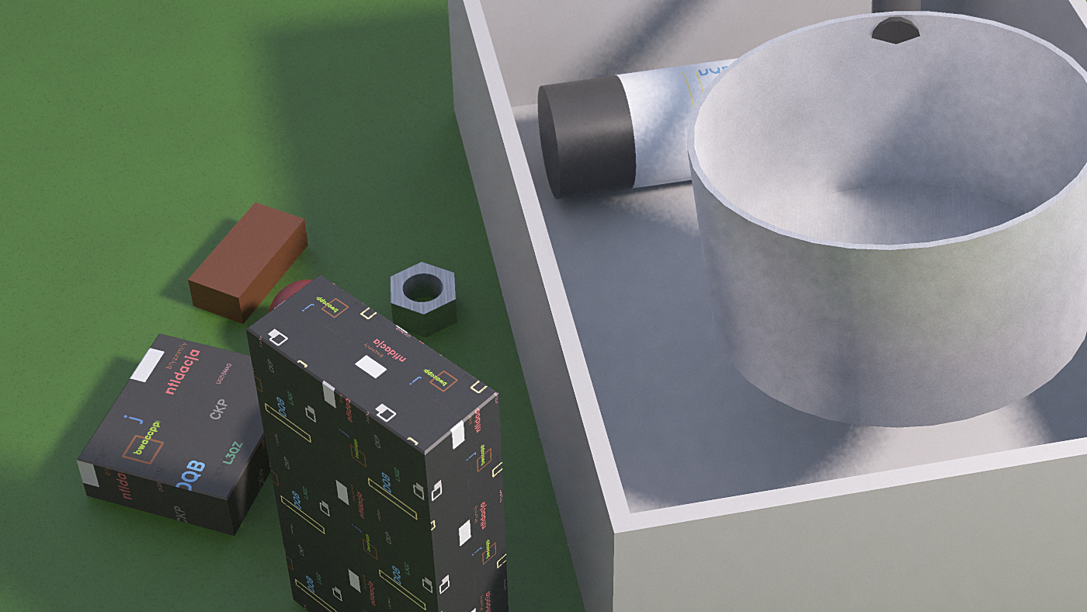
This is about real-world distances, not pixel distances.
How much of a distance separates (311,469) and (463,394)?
0.296ft

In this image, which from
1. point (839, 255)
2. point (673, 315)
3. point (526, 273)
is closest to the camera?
point (839, 255)

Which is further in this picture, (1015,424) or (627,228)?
(627,228)

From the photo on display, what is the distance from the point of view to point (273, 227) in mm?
1019

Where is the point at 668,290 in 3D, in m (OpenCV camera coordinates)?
(0.064, -0.008, 1.006)

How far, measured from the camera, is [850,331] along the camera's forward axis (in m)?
0.784

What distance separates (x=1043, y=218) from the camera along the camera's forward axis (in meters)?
0.760

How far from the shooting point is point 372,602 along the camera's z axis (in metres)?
0.817

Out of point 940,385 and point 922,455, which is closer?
point 940,385

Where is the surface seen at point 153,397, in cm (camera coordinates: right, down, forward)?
(-18.2, 4.3, 92.7)

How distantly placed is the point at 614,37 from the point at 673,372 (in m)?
0.218

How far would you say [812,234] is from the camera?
35.91 inches

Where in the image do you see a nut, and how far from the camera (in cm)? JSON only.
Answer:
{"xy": [423, 286], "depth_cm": 100.4}

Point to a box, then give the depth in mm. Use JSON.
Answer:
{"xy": [378, 461], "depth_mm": 738}

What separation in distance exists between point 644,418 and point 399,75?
29.4 centimetres

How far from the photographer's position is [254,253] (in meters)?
1.006

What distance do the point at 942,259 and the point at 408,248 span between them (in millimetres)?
358

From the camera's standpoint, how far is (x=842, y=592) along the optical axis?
81.0 cm

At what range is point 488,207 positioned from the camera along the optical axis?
3.322ft
